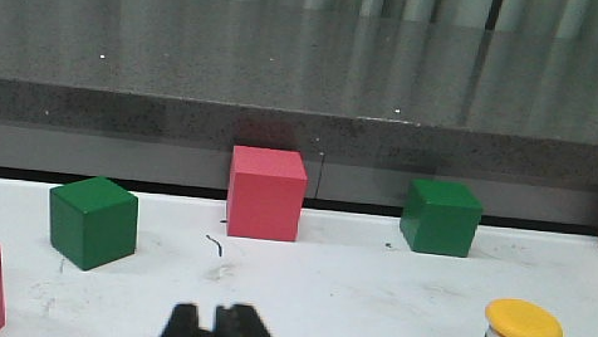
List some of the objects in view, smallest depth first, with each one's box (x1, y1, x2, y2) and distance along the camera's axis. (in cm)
- green cube: [50, 177, 138, 270], 44.2 cm
- red cube: [226, 146, 308, 241], 50.5 cm
- green cube: [400, 180, 482, 257], 52.1 cm

